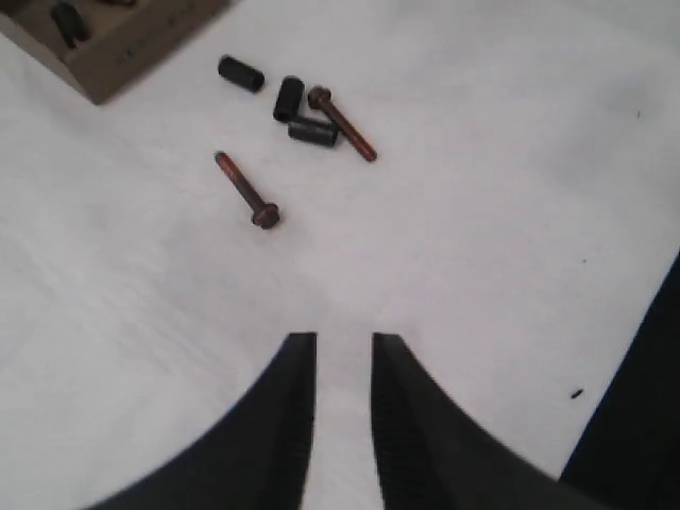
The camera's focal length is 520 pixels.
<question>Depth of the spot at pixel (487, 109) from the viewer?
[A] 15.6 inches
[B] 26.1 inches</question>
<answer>A</answer>
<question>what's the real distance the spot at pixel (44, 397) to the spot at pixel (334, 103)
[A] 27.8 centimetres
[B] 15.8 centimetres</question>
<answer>A</answer>
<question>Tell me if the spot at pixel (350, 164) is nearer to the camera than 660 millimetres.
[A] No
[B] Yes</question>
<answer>B</answer>
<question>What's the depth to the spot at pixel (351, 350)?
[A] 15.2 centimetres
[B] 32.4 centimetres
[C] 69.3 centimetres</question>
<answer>B</answer>
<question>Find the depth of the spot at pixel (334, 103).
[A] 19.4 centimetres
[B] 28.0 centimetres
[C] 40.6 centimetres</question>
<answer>C</answer>
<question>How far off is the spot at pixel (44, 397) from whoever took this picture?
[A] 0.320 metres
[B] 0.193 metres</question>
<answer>A</answer>
